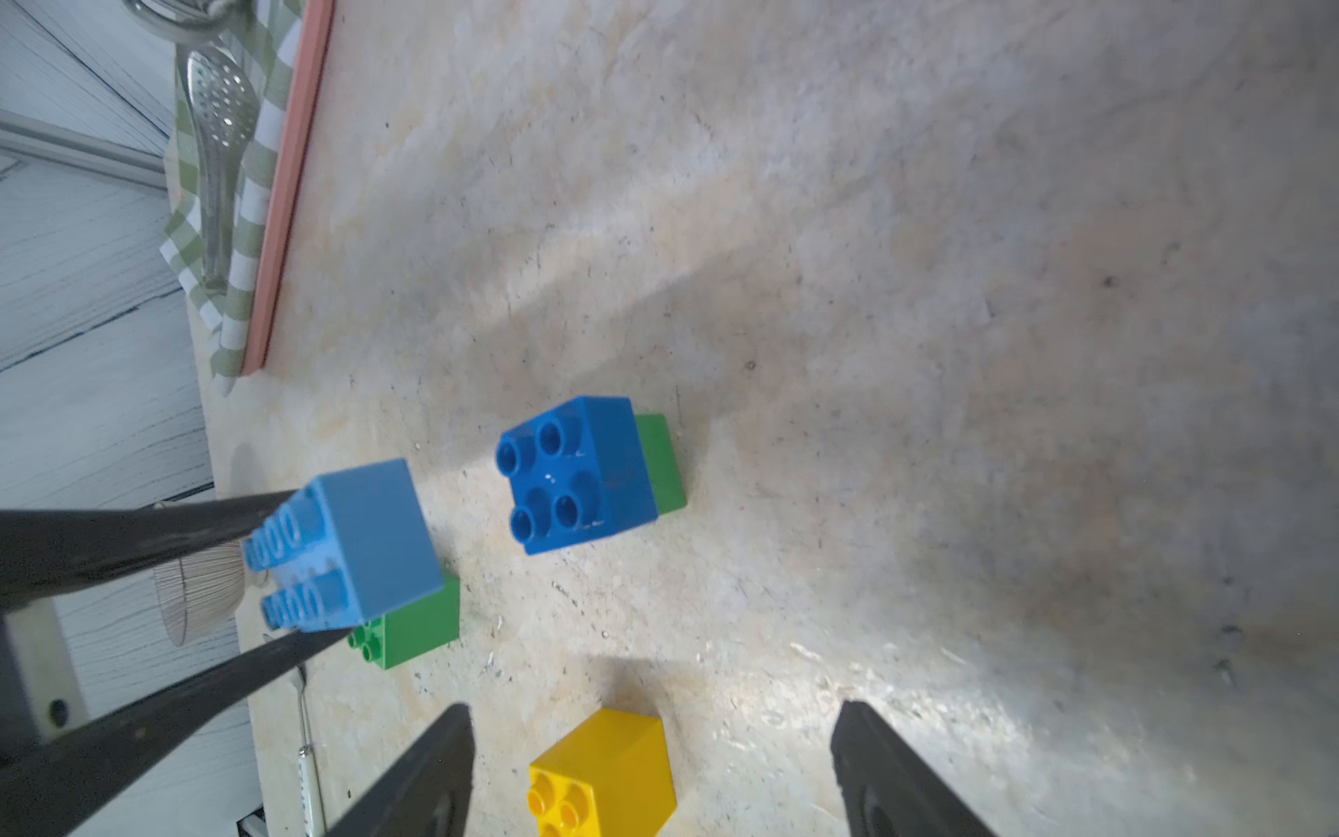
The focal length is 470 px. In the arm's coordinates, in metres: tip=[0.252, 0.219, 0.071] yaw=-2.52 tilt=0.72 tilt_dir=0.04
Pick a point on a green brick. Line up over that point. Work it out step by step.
Green brick: at (402, 635)
Where the gripper would land: (781, 606)
Error right in the image ≈ -0.179 m
Error up in the image ≈ -0.049 m
Image right, in the arm's axes = (cos(yaw), sin(yaw)) = (cos(-2.52), sin(-2.52)) = (-0.813, -0.582)
Image up, in the arm's axes = (-sin(yaw), cos(yaw)) = (0.582, -0.813)
Move = error right · image right + error up · image up = -0.179 · (-0.813, -0.582) + (-0.049) · (0.582, -0.813) = (0.117, 0.144) m
Target = tip + move = (0.252, 0.219) + (0.117, 0.144) = (0.369, 0.363) m
Length of the move = √(0.117² + 0.144²) = 0.186 m
Lined up to begin with (within 0.02 m)? 0.186 ≥ 0.02, so no
